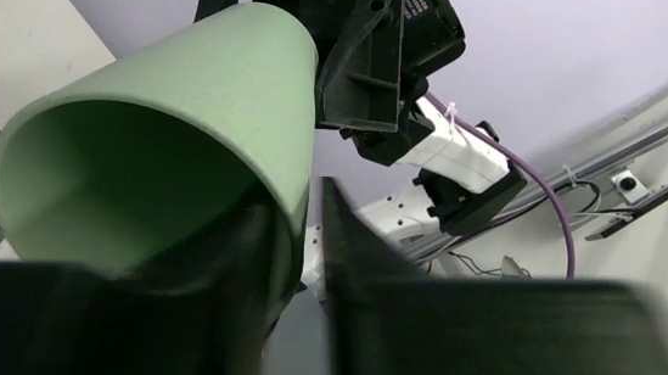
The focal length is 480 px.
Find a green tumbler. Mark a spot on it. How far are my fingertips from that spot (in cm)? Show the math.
Where the fingertips would meet: at (298, 184), depth ≈ 14.9 cm
Green tumbler: at (117, 166), depth ≈ 16.2 cm
Forward = object depth - fingertip depth = 16.2 - 14.9 = 1.3 cm
Right of the fingertips ≈ -6.2 cm
Down from the fingertips ≈ -0.4 cm
Total distance = √(forward² + right² + down²) = √(1.3² + (-6.2)² + (-0.4)²) = 6.3 cm
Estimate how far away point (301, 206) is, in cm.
12.8
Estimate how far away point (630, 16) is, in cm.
82.4
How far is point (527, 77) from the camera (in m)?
0.864
